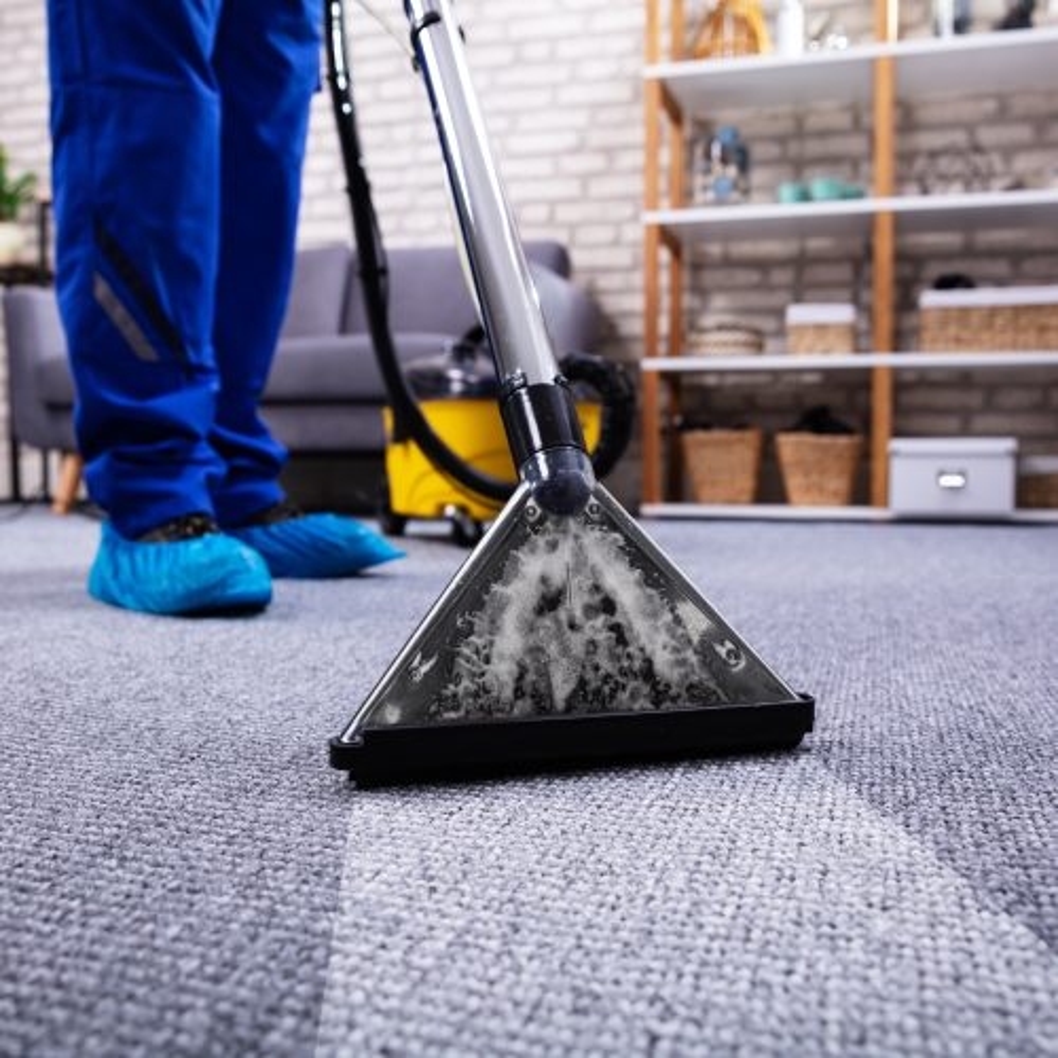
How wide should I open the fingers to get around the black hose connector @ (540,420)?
4.9 centimetres.
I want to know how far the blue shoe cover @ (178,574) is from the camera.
164.3 centimetres.
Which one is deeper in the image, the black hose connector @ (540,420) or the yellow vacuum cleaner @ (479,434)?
The yellow vacuum cleaner.
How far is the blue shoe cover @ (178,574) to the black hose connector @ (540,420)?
52.5 centimetres.
